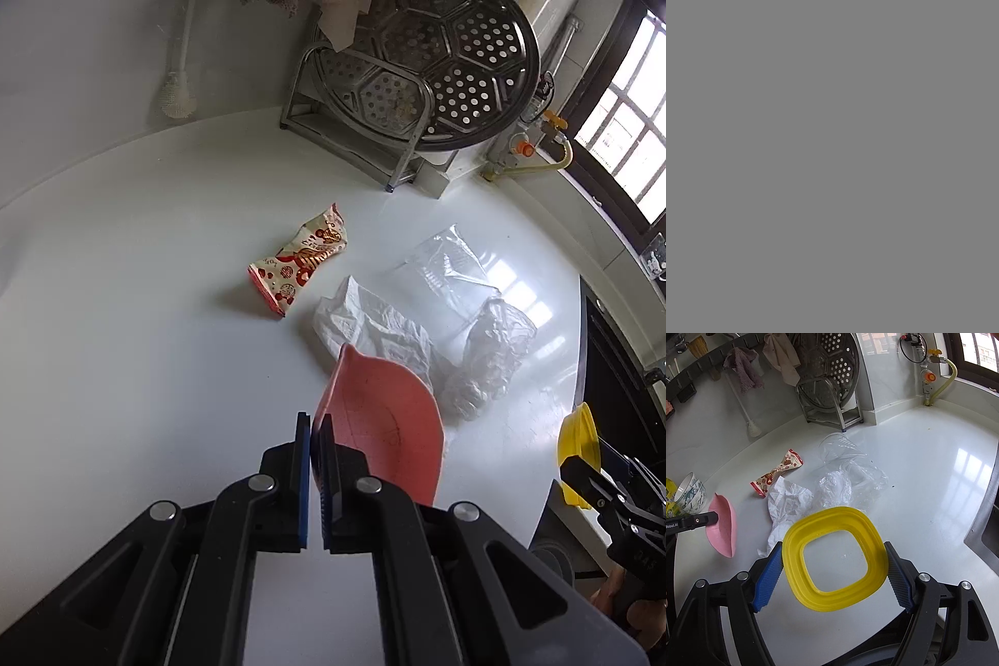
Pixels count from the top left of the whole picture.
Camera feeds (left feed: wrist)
**I'd like to know the distance between the crumpled white tissue at pixel column 373, row 325 and the red-and-cream snack wrapper at pixel column 301, row 264. (in inches) Return JSON.**
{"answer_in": 2.9}

**I'd like to know the distance between the steamer plate at pixel column 417, row 97 and the pink leaf-shaped dish at pixel column 383, row 436. (in inches) Return JSON.**
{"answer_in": 15.1}

**I'd like to know the distance between the surface at column 106, row 267 and the surface at column 409, row 259. (in inches) Return JSON.**
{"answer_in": 11.9}

**I'd like to know the distance between the surface at column 47, row 323 and the surface at column 428, row 414. (in inches) Return JSON.**
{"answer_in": 10.8}

**I'd like to know the distance between the surface at column 512, row 240 and the surface at column 107, row 451. (in inches) Return JSON.**
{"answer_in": 23.9}

**depth check: the pink leaf-shaped dish at pixel column 383, row 436 beyond the steamer plate at pixel column 417, row 97? Return JSON.**
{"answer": false}

**Identify the one closer to the camera: the surface at column 106, row 267 or the surface at column 47, row 323. Return JSON.**
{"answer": "surface at column 47, row 323"}

**Compute the depth of the red-and-cream snack wrapper at pixel column 301, row 264 in camera coordinates. (in inches) Return JSON.**
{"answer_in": 9.3}

